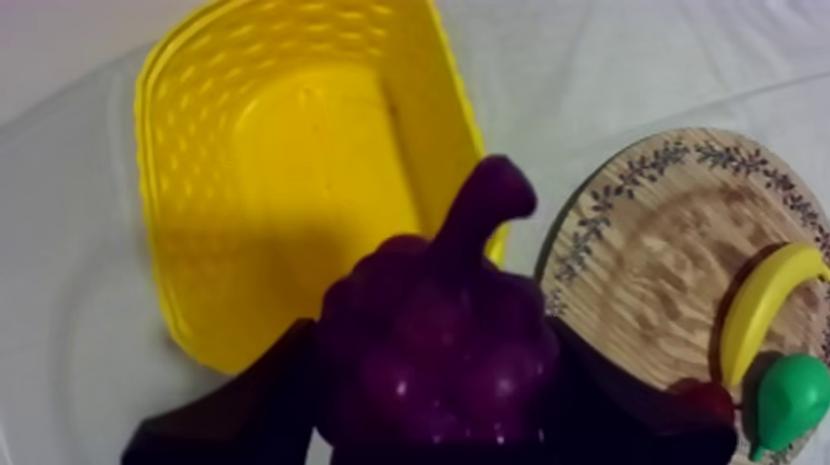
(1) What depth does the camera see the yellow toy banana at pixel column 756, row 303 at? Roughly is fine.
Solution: Approx. 298 mm.
